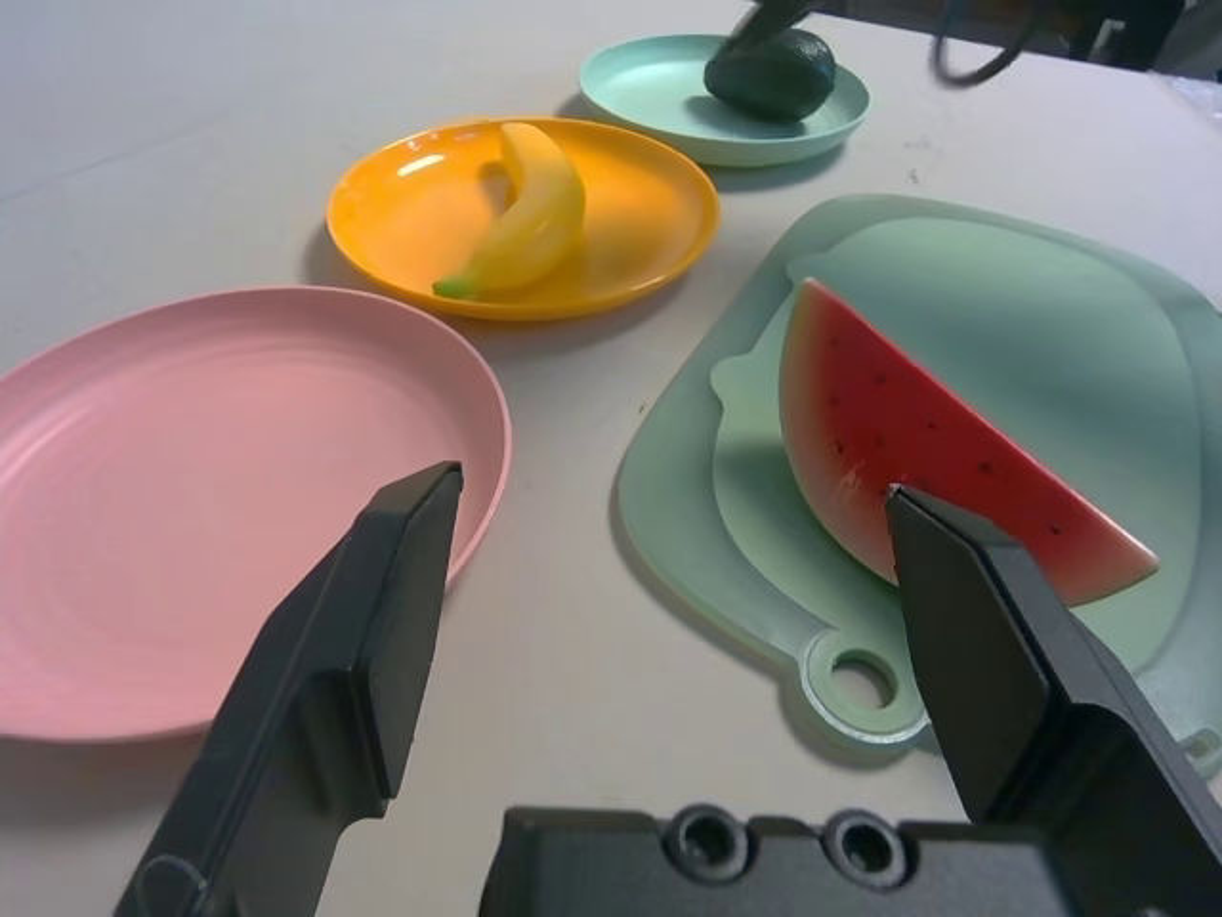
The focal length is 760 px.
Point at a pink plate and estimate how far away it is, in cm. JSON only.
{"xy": [197, 444], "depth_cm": 29.2}
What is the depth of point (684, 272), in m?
0.392
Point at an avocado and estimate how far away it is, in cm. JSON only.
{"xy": [778, 77], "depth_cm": 48.8}
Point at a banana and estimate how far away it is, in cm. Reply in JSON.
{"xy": [531, 237], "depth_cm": 36.5}
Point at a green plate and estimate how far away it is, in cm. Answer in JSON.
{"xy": [642, 85], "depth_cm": 54.7}
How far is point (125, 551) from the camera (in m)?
0.260
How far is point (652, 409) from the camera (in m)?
0.319
